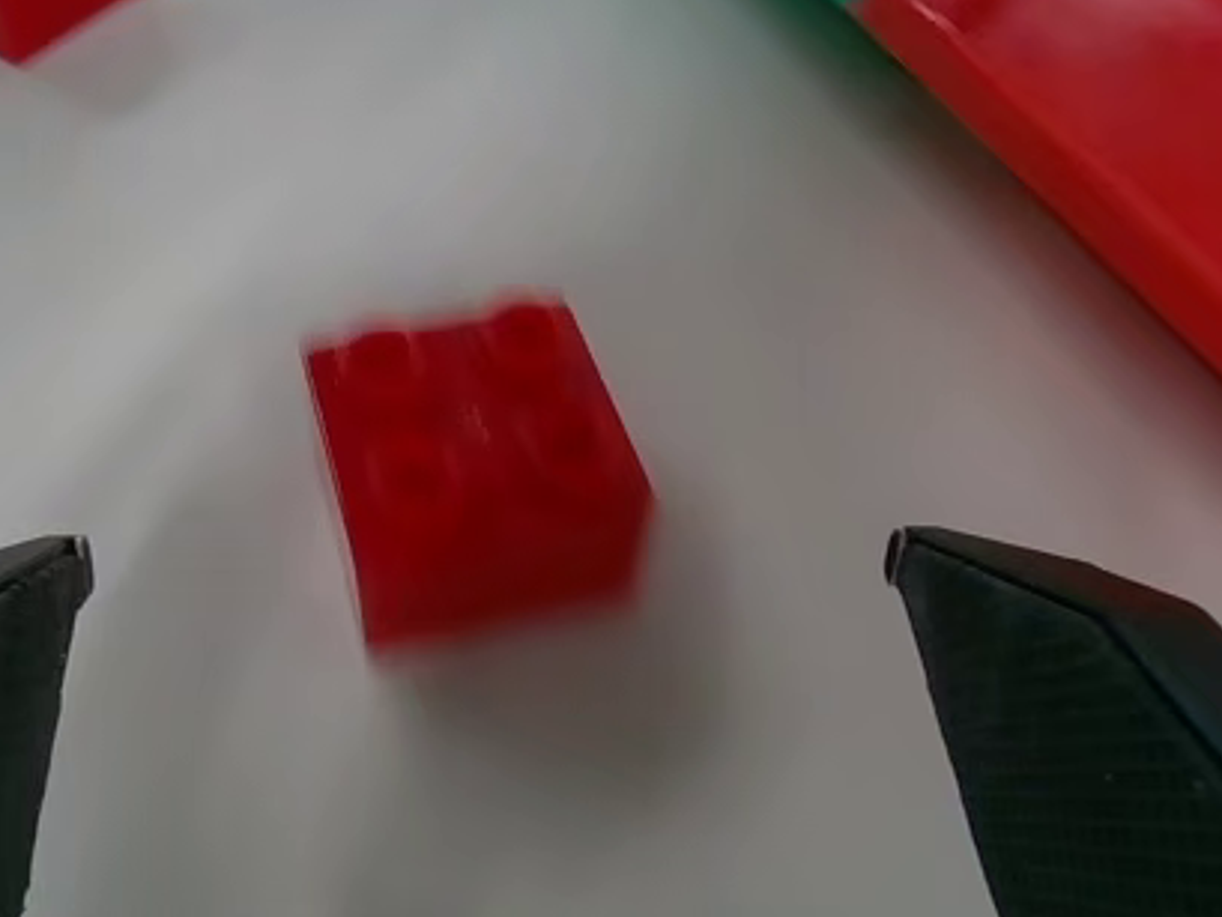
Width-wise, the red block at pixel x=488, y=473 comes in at 0.031 m.
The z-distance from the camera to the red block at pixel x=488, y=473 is 0.121 m.
